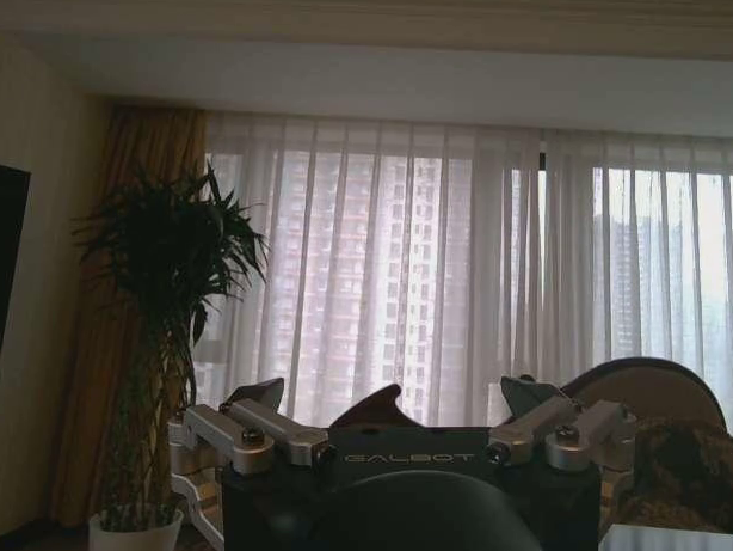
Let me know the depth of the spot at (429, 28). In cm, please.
187.5 cm
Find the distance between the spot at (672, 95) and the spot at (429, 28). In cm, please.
118.0 cm
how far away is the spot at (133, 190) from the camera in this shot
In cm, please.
188.0 cm
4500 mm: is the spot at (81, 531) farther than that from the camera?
no
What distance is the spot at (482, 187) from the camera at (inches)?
107.1 in
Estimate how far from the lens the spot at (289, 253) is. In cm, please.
268.1 cm
